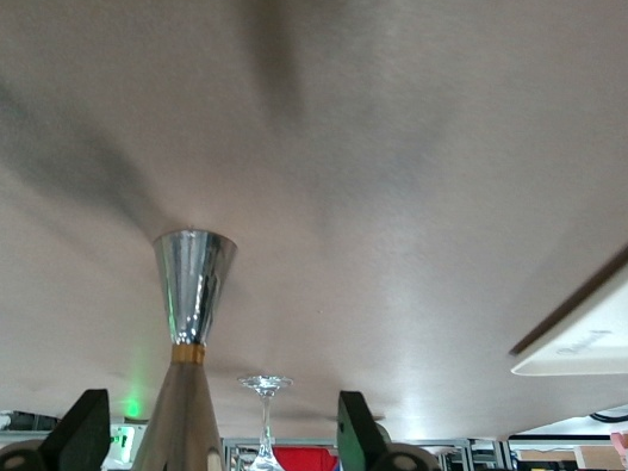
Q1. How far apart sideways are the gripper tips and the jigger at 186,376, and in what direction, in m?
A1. 0.017 metres left.

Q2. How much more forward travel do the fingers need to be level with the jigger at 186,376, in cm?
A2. 2.9 centimetres.

